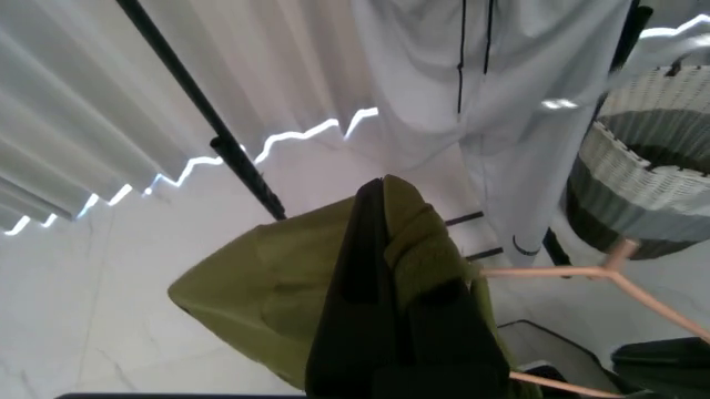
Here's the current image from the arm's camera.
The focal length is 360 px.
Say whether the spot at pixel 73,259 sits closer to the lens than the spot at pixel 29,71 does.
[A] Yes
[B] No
[B]
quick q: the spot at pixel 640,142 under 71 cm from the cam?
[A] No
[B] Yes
[A]
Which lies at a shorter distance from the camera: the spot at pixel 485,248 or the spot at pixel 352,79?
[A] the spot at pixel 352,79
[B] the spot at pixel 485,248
[B]
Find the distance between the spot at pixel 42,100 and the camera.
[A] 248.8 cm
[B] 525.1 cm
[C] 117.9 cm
[C]
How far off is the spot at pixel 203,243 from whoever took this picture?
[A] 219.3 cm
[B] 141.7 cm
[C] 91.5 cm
[B]
